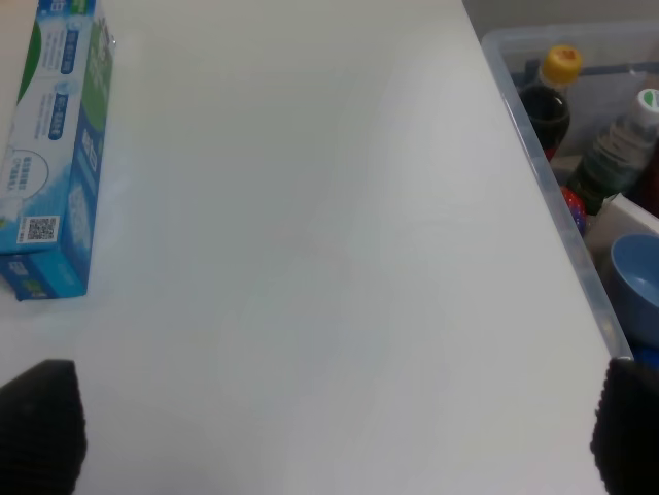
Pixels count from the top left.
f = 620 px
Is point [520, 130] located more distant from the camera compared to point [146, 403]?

yes

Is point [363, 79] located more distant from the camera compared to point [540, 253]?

yes

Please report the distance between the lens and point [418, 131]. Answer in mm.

Estimated at 489mm.

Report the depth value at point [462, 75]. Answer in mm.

Roughly 524mm from the viewpoint.

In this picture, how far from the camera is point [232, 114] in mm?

About 489mm.

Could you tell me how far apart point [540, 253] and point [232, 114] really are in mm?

My estimate is 254mm.

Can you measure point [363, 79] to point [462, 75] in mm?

approx 84mm

